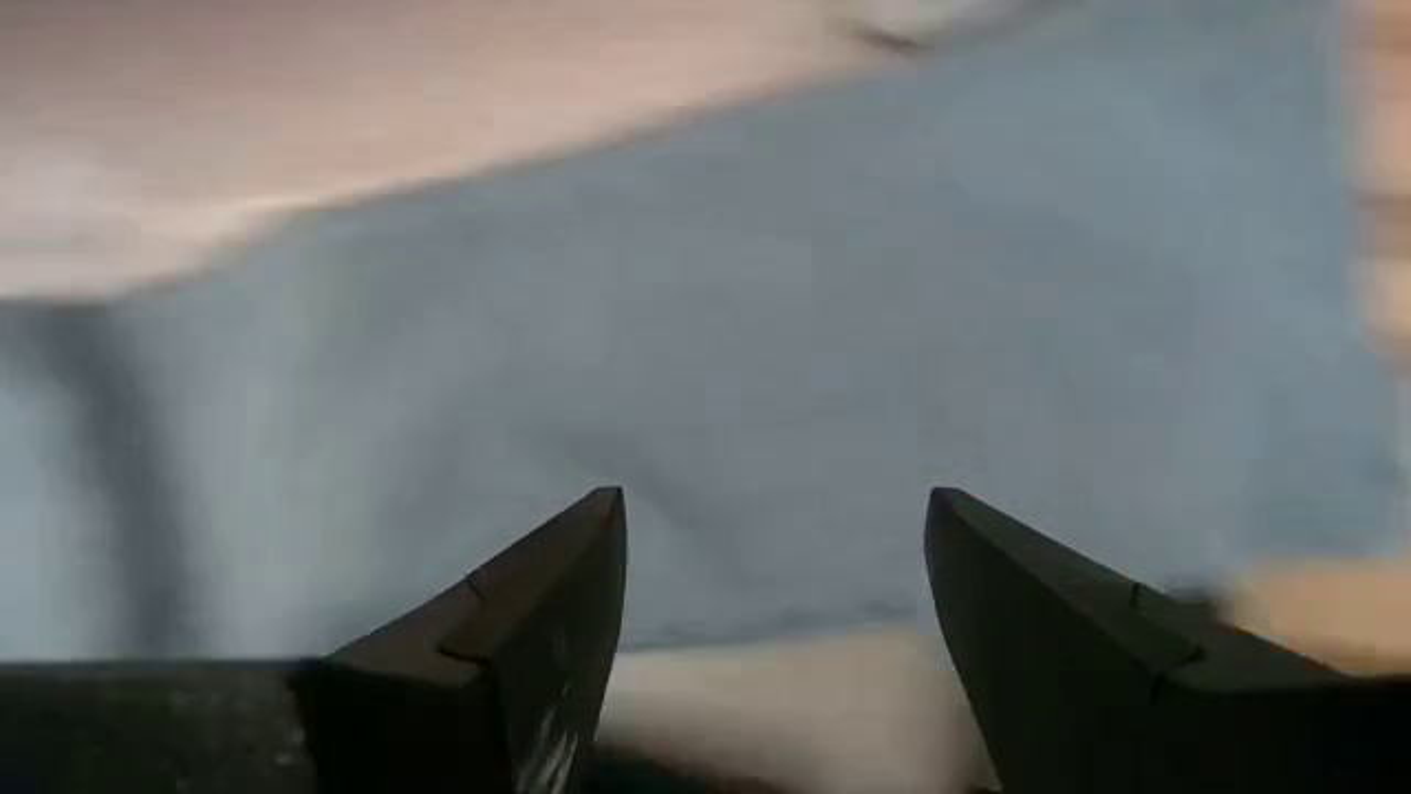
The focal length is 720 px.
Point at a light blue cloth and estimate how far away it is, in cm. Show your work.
Location: (966, 272)
Opposite edges: (644, 137), (712, 638)
Size in pixels = √((712 - 644)² + (638 - 137)²) = 506 px
Real size ≈ 19.4 cm
Depth = focal length · real size / size in pixels = 720 · 19.4 / 506 = 27.6 cm
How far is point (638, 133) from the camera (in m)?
0.282
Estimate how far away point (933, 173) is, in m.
0.260
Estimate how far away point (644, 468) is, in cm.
27.4
